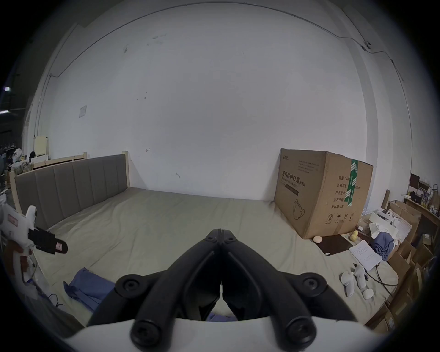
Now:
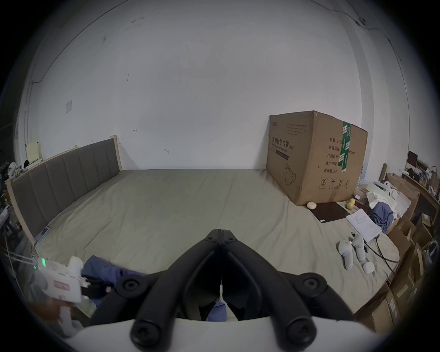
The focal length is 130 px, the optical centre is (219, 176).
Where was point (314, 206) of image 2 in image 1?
[320, 240]
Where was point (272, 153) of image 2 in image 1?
[282, 186]
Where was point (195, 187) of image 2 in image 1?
[206, 216]
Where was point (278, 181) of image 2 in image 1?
[286, 214]
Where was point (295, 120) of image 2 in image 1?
[307, 158]
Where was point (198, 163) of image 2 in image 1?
[208, 190]
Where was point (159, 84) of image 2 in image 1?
[177, 108]
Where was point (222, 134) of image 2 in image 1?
[235, 165]
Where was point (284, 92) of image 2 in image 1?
[296, 125]
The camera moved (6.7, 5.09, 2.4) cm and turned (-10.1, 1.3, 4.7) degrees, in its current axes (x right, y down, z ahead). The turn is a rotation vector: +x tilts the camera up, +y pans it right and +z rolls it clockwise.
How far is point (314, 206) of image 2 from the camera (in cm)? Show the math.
Same point in image 1: (320, 240)
Lens distortion: too large to triangulate
Depth ~ 56.6 cm
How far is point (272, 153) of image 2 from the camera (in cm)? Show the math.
Same point in image 1: (282, 186)
Lens distortion: small
Without the rotation = (282, 186) rotated by (10.1, -1.3, -4.7) degrees = (278, 158)
Disparity in x = 278 - 272 = 6 px, too small to triangulate
Depth ~ 101.1 cm
